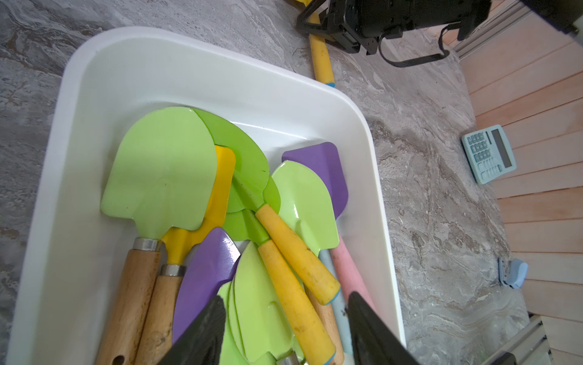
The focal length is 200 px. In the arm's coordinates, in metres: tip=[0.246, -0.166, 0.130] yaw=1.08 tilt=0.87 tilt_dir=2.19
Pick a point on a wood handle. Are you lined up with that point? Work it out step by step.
Wood handle: at (120, 340)
Going straight down, the gripper lands at: (234, 278)
Offset right in the image ≈ -0.074 m
Offset up in the image ≈ -0.031 m
Image right, in the arm's axes = (cos(yaw), sin(yaw)) = (cos(1.08), sin(1.08)) = (0.471, 0.882)
Image up, in the arm's axes = (-sin(yaw), cos(yaw)) = (-0.882, 0.471)
Move = offset right × image right + offset up × image up = -0.074 × (0.471, 0.882) + (-0.031) × (-0.882, 0.471) = (-0.008, -0.080) m
Target = tip + move = (0.246, -0.166) + (-0.008, -0.080) = (0.238, -0.246) m
Distance to move = √((-0.008)² + (-0.080)²) = 0.080 m
Lined up (within 0.02 m)? 0.080 ≥ 0.02, so no
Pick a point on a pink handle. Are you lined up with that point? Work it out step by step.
Pink handle: at (351, 280)
Going straight down, the gripper lands at: (234, 278)
Offset right in the image ≈ 0.107 m
Offset up in the image ≈ -0.005 m
Image right, in the arm's axes = (cos(yaw), sin(yaw)) = (cos(1.08), sin(1.08)) = (0.471, 0.882)
Image up, in the arm's axes = (-sin(yaw), cos(yaw)) = (-0.882, 0.471)
Move = offset right × image right + offset up × image up = 0.107 × (0.471, 0.882) + (-0.005) × (-0.882, 0.471) = (0.055, 0.092) m
Target = tip + move = (0.246, -0.166) + (0.055, 0.092) = (0.301, -0.074) m
Distance to move = √(0.055² + 0.092²) = 0.107 m
Lined up (within 0.02 m)? 0.107 ≥ 0.02, so no
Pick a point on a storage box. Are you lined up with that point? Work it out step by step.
Storage box: at (138, 70)
Going straight down, the gripper lands at: (234, 278)
Offset right in the image ≈ -0.088 m
Offset up in the image ≈ 0.138 m
Image right, in the arm's axes = (cos(yaw), sin(yaw)) = (cos(1.08), sin(1.08)) = (0.471, 0.882)
Image up, in the arm's axes = (-sin(yaw), cos(yaw)) = (-0.882, 0.471)
Move = offset right × image right + offset up × image up = -0.088 × (0.471, 0.882) + 0.138 × (-0.882, 0.471) = (-0.163, -0.013) m
Target = tip + move = (0.246, -0.166) + (-0.163, -0.013) = (0.083, -0.179) m
Distance to move = √((-0.163)² + (-0.013)²) = 0.164 m
Lined up (within 0.02 m)? 0.164 ≥ 0.02, so no
